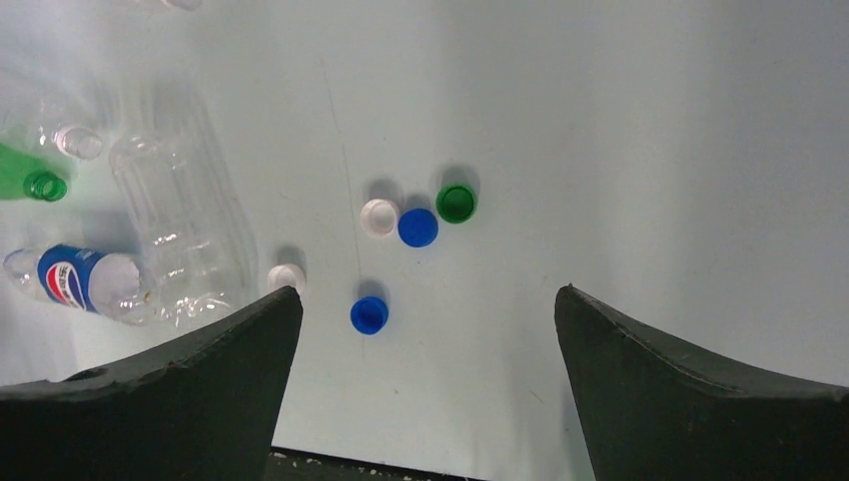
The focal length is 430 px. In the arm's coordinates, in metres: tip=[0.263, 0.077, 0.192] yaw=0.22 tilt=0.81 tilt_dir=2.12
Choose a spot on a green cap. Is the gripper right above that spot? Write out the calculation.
Green cap: pixel (455, 199)
Going straight down, the gripper lands at: (509, 234)
Error right in the picture ≈ -0.040 m
Error up in the picture ≈ 0.025 m
Picture right, in the arm's axes = (cos(yaw), sin(yaw)) = (cos(0.22), sin(0.22)) = (0.976, 0.218)
Picture up, in the arm's axes = (-sin(yaw), cos(yaw)) = (-0.218, 0.976)
Move = error right · picture right + error up · picture up = -0.040 · (0.976, 0.218) + 0.025 · (-0.218, 0.976) = (-0.044, 0.016) m
New position = tip + move = (0.263, 0.077) + (-0.044, 0.016) = (0.219, 0.093) m
Distance to move = √((-0.044)² + 0.016²) = 0.047 m
Lined up (within 0.02 m)? 0.047 ≥ 0.02, so no
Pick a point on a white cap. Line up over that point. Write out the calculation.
White cap: pixel (378, 214)
Going straight down, the gripper lands at: (509, 234)
Error right in the picture ≈ -0.104 m
Error up in the picture ≈ 0.013 m
Picture right, in the arm's axes = (cos(yaw), sin(yaw)) = (cos(0.22), sin(0.22)) = (0.976, 0.218)
Picture up, in the arm's axes = (-sin(yaw), cos(yaw)) = (-0.218, 0.976)
Move = error right · picture right + error up · picture up = -0.104 · (0.976, 0.218) + 0.013 · (-0.218, 0.976) = (-0.104, -0.010) m
New position = tip + move = (0.263, 0.077) + (-0.104, -0.010) = (0.159, 0.067) m
Distance to move = √((-0.104)² + (-0.010)²) = 0.104 m
Lined up to begin with (within 0.02 m)? 0.104 ≥ 0.02, so no
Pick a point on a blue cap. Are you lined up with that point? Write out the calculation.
Blue cap: pixel (416, 224)
Going straight down, the gripper lands at: (509, 234)
Error right in the picture ≈ -0.069 m
Error up in the picture ≈ 0.006 m
Picture right, in the arm's axes = (cos(yaw), sin(yaw)) = (cos(0.22), sin(0.22)) = (0.976, 0.218)
Picture up, in the arm's axes = (-sin(yaw), cos(yaw)) = (-0.218, 0.976)
Move = error right · picture right + error up · picture up = -0.069 · (0.976, 0.218) + 0.006 · (-0.218, 0.976) = (-0.069, -0.009) m
New position = tip + move = (0.263, 0.077) + (-0.069, -0.009) = (0.194, 0.068) m
Distance to move = √((-0.069)² + (-0.009)²) = 0.070 m
Lined up (within 0.02 m)? 0.070 ≥ 0.02, so no
